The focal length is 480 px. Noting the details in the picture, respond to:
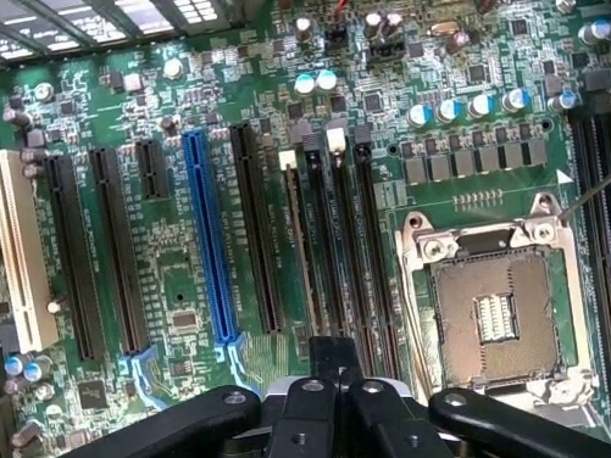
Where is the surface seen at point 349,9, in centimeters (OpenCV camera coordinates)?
(1.9, -9.5, 20.3)

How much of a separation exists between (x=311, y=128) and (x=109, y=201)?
3.60 inches

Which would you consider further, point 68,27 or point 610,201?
point 610,201

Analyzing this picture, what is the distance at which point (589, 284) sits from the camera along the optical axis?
21.1 centimetres

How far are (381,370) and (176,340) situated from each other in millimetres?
91

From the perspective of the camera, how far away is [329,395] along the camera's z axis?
0.108 meters

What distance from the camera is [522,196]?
20.8 cm

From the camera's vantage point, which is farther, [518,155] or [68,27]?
[518,155]

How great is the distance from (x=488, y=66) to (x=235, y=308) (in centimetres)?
15.2

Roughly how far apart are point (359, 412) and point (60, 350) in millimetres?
165

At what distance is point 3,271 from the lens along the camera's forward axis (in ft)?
0.693

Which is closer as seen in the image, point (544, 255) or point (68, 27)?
point (68, 27)

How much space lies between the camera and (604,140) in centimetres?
20.2

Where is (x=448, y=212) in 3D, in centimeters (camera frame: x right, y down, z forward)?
(6.2, -0.7, 20.9)

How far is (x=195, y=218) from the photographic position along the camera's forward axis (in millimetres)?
201

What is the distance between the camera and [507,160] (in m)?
0.201

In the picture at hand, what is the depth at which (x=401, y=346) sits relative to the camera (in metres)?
0.212

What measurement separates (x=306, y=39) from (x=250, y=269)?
0.103m

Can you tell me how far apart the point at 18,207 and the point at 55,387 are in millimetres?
84

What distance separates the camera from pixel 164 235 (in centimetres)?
21.1

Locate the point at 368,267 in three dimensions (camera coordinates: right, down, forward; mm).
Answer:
(27, 16, 209)
